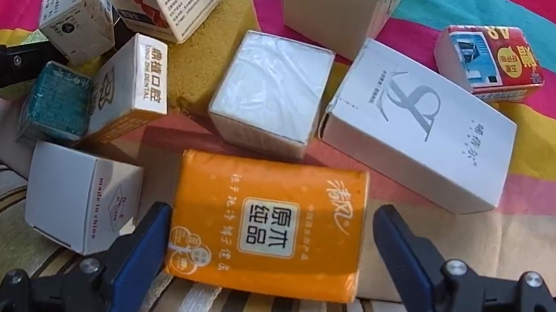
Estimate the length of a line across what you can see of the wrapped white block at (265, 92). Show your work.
True size: about 4.0 cm
Edges: (223, 79), (319, 109)
Apparent size = sqrt((319 - 223)^2 + (109 - 79)^2) = 101 px
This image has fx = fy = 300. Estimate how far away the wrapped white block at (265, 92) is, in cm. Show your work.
Depth = focal length * true size / apparent size = 300 * 4.0 / 101 = 11.9 cm
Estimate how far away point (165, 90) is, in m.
0.104
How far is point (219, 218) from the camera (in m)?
0.101
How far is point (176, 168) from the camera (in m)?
0.139
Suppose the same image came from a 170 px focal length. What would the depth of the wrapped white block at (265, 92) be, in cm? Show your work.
Depth = focal length * true size / apparent size = 170 * 4.0 / 101 = 6.7 cm
